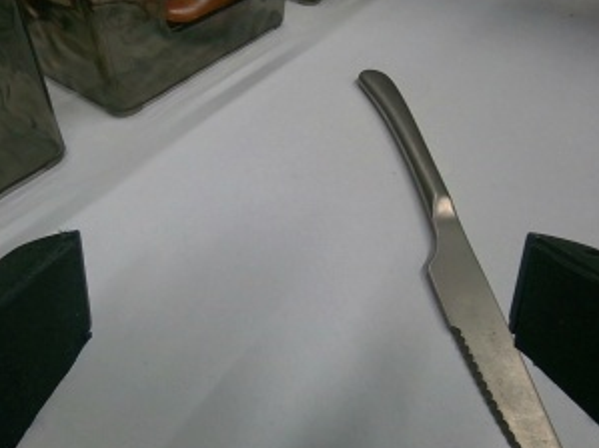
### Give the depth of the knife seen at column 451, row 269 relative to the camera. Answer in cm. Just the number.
17.5

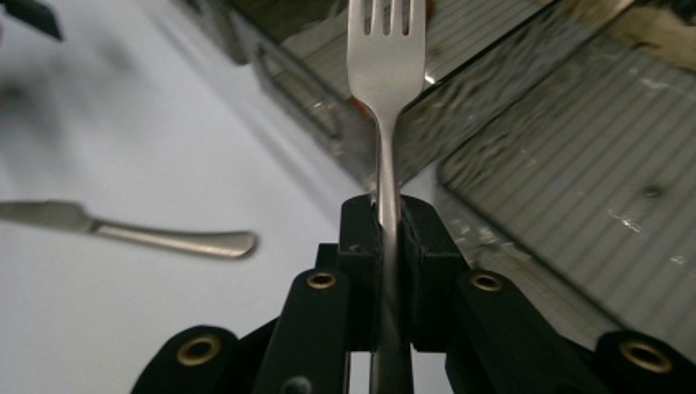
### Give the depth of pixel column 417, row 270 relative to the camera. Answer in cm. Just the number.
7.5

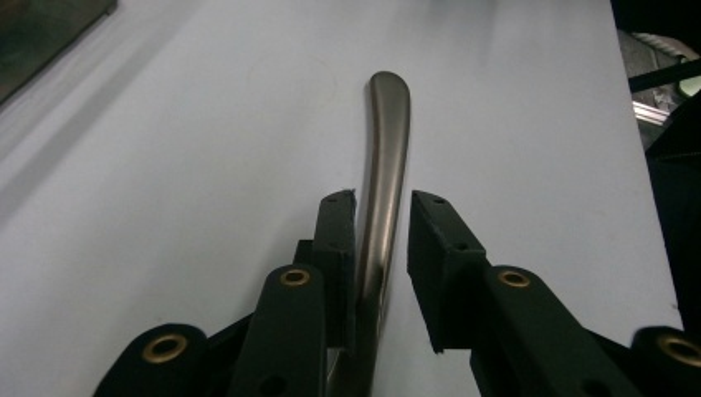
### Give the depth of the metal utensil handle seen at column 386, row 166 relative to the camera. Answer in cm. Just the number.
14.1

